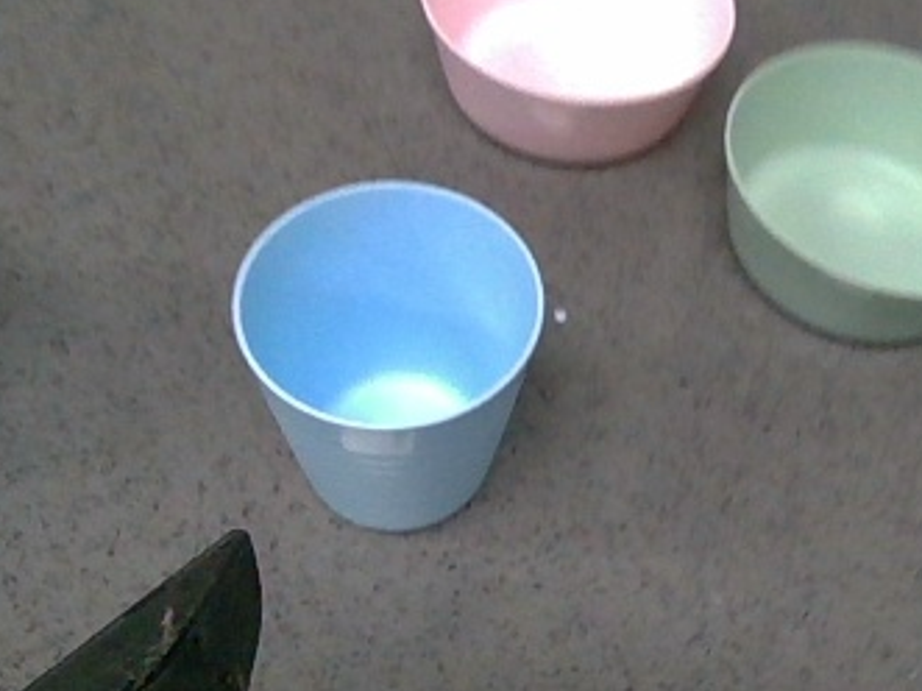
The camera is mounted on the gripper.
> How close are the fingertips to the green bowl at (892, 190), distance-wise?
The gap is 359 millimeters.
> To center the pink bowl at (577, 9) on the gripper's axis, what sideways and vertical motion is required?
The gripper should go 22 millimeters left and 55 millimeters down.
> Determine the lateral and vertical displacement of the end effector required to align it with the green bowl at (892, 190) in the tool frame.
It's 103 millimeters right and 107 millimeters down.
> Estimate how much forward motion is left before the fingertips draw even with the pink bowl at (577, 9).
Looks like 400 millimeters.
